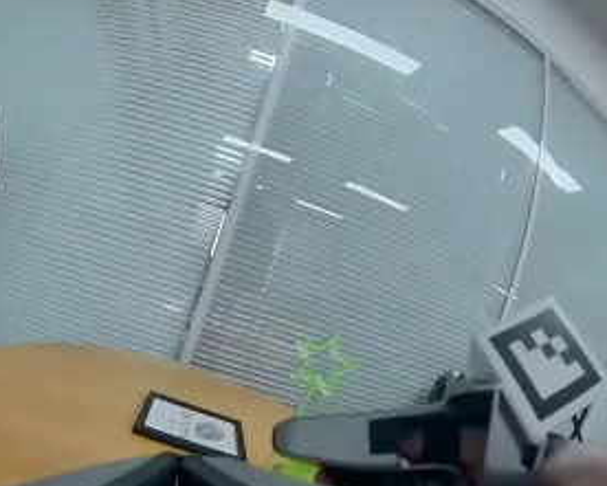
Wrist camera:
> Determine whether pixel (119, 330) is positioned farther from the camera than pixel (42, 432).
yes
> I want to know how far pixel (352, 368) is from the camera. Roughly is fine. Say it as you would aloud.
one thousand ninety-three millimetres
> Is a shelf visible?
no
